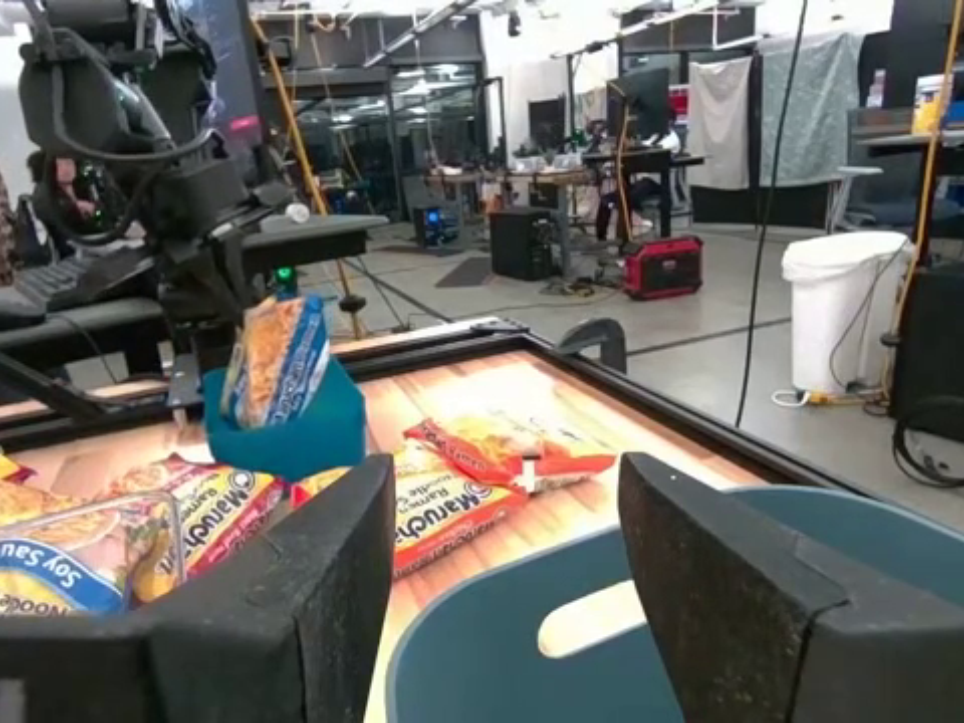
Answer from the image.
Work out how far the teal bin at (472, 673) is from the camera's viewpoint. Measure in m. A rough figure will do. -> 0.21 m
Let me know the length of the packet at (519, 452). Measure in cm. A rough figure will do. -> 15 cm
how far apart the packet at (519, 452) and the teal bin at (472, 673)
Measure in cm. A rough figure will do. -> 27 cm
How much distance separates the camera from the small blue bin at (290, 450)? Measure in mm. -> 507 mm
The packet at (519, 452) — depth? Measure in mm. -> 477 mm
